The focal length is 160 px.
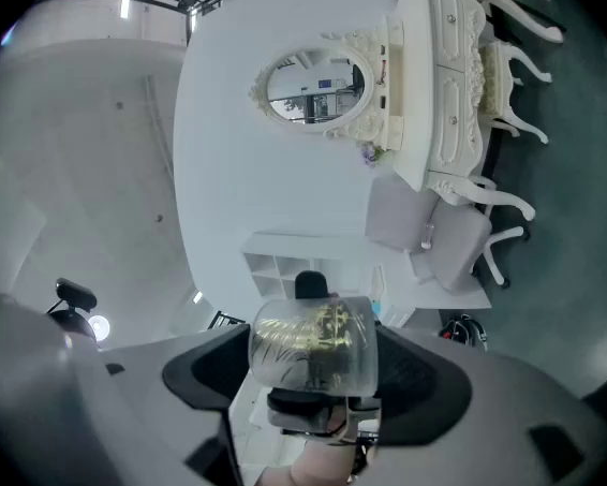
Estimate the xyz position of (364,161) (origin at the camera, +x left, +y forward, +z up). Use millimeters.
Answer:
(-340, 833, 465)

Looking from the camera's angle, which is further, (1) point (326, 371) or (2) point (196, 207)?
(2) point (196, 207)

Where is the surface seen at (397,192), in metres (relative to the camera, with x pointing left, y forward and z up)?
(-0.565, 0.876, 0.309)

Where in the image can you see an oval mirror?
(311, 86)

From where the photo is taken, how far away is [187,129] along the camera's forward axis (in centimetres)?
100.8

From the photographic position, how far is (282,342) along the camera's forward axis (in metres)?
0.068

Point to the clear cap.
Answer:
(313, 345)

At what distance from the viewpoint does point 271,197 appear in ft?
3.955

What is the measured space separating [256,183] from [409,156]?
996 millimetres

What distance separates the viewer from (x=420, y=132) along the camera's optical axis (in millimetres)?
451

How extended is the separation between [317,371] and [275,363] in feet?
0.068

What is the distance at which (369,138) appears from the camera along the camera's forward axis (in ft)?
2.544

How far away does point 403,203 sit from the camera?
89.3cm

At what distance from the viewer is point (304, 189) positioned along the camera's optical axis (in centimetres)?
110.6

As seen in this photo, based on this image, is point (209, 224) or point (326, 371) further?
point (209, 224)

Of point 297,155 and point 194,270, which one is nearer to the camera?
point 297,155

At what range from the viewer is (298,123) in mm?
832

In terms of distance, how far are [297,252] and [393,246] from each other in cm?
72.5

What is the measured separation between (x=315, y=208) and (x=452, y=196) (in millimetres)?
841
